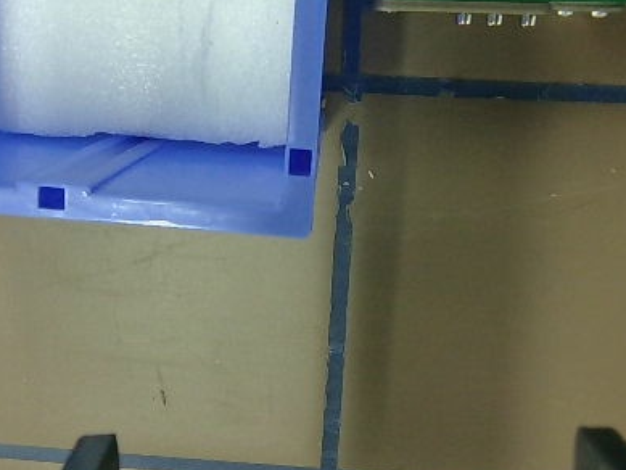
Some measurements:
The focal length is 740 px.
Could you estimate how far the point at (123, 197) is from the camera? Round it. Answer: It's 30 centimeters away.
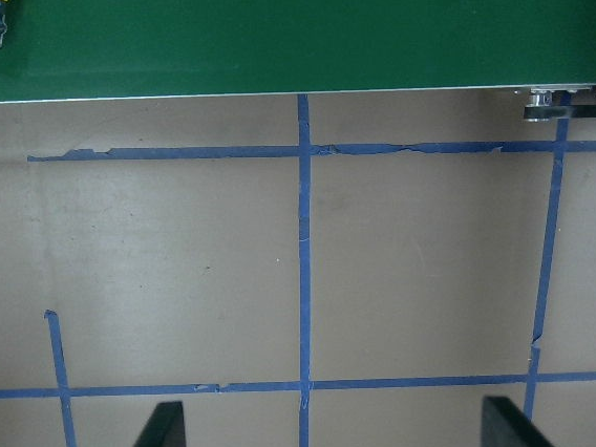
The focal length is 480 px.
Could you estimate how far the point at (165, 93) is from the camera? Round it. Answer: It's 36 centimeters away.
